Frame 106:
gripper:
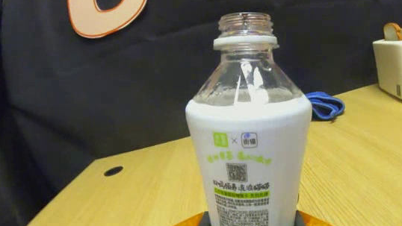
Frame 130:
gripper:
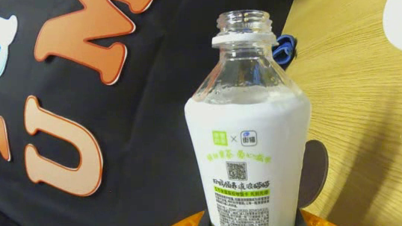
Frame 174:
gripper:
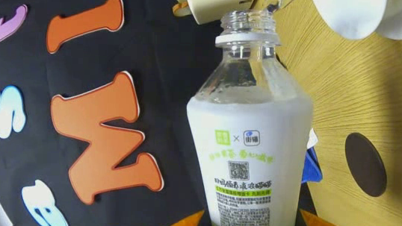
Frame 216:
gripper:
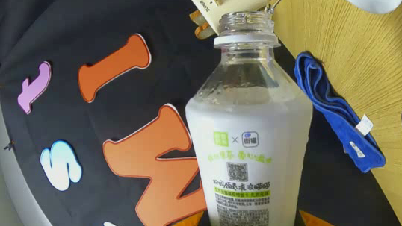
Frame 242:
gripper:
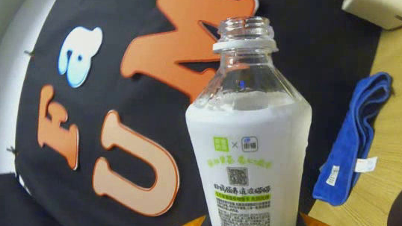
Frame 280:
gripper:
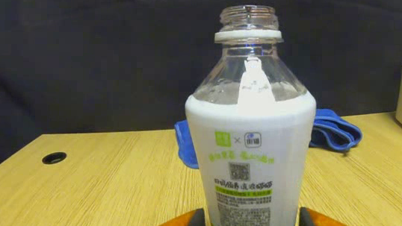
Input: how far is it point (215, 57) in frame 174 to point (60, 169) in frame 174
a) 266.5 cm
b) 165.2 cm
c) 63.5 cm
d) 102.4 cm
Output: c) 63.5 cm
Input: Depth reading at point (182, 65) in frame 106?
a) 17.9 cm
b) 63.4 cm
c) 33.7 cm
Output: b) 63.4 cm
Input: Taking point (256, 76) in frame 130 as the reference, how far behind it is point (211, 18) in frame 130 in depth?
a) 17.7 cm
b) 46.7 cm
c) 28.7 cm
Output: b) 46.7 cm
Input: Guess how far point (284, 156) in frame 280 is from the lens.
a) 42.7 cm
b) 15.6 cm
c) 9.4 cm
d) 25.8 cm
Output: c) 9.4 cm
